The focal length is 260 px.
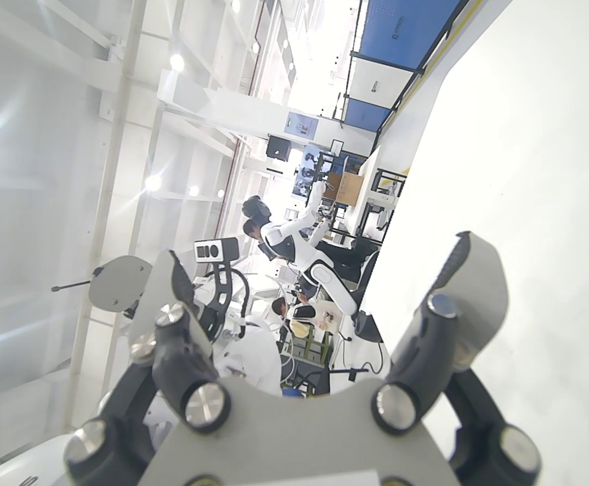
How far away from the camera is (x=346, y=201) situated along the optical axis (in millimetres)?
1733

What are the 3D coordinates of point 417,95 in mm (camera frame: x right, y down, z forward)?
(1509, -1776, 2837)

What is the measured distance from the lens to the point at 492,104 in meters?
0.312

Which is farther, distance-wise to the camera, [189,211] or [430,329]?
[189,211]

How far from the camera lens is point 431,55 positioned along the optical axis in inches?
107.15

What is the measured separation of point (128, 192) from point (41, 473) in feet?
14.303

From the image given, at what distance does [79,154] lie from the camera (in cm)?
357.4

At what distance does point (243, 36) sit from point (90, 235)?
15.259 ft

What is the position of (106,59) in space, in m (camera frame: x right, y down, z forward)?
(-2.595, -2.568, 3.532)

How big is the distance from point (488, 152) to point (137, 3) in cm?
512.5

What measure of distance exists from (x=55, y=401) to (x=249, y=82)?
6.642 meters

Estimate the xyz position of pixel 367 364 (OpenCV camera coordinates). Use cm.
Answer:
(71.4, 114.4, 231.5)

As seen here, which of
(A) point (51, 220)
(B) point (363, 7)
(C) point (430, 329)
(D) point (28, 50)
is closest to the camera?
(C) point (430, 329)

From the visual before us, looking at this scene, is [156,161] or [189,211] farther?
[189,211]

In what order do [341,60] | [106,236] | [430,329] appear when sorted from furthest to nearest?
[341,60] > [106,236] > [430,329]

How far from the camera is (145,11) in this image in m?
3.659

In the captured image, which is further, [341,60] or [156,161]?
[341,60]

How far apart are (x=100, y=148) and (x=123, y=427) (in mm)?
4896

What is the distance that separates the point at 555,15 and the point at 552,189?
212mm

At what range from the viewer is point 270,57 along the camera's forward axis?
517.8cm

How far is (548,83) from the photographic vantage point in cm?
22.3

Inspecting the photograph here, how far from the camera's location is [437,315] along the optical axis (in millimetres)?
73

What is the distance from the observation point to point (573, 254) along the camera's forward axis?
16.0 centimetres
